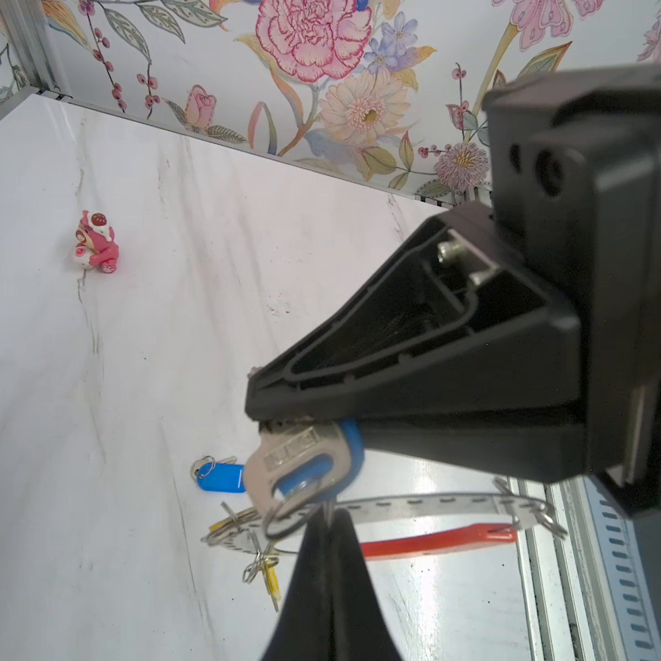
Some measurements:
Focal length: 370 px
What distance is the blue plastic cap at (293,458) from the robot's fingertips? 23 millimetres
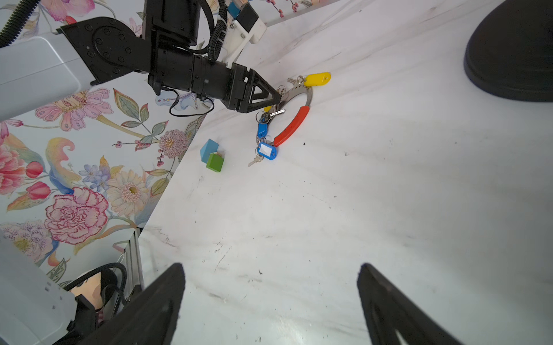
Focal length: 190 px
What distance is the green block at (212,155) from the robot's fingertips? 352 millimetres
